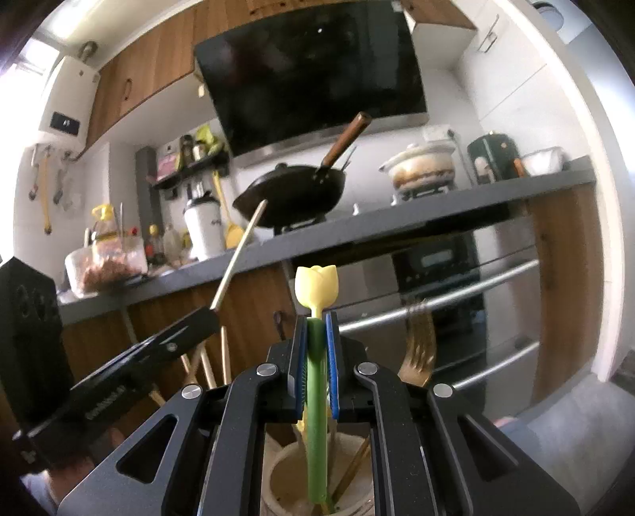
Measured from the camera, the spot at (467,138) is 928 mm away.
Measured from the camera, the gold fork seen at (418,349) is 126 mm away.
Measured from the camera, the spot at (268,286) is 472 mm away.
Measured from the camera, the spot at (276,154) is 986 mm away.
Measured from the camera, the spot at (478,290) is 401 mm away.
